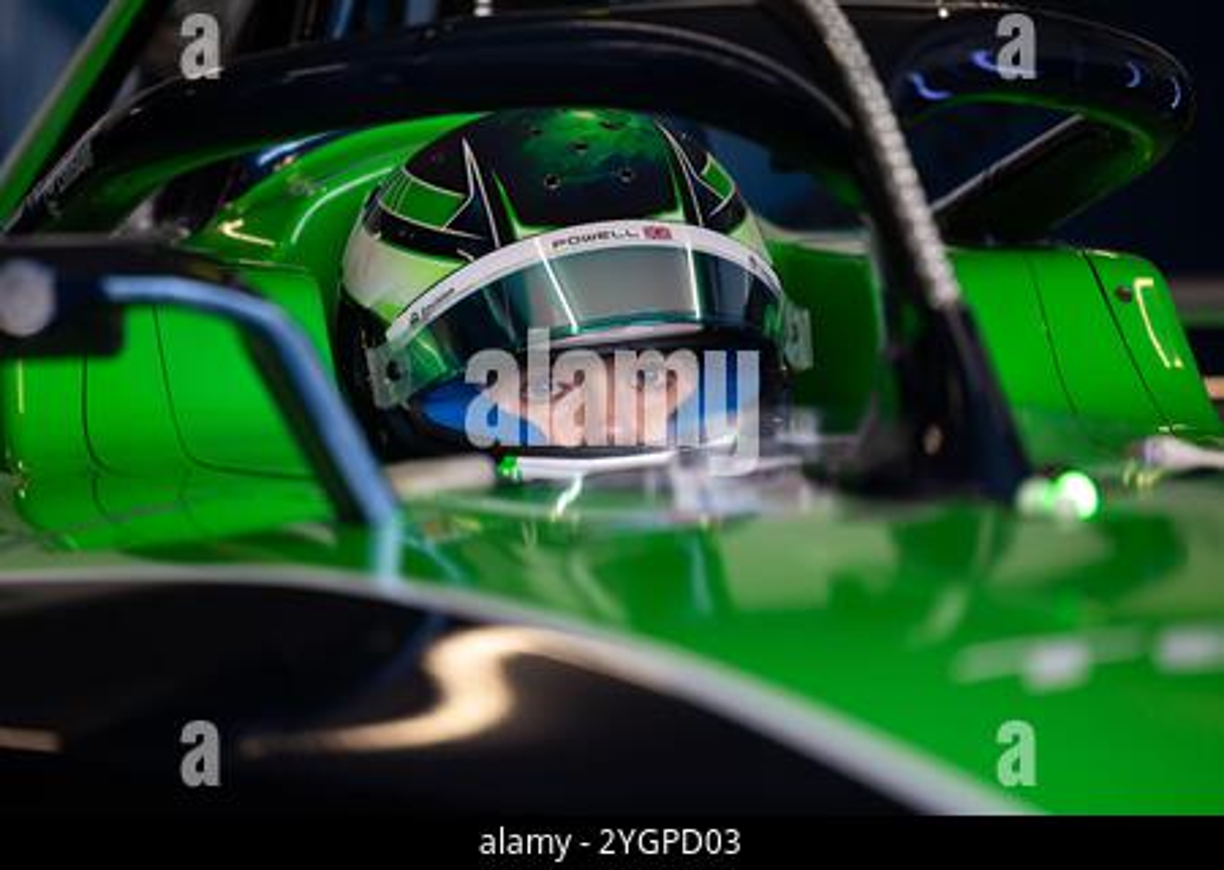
1. From where this photo was taken, how far away is the open visor at (x=586, y=303) in m?
1.75
2. Determine whether the racing helmet at (x=561, y=289) is wider than 0.5m. (yes/no)
no
3. Tell me the distance from the viewpoint to the racing helmet at (x=561, y=289). In m, please.
1.75
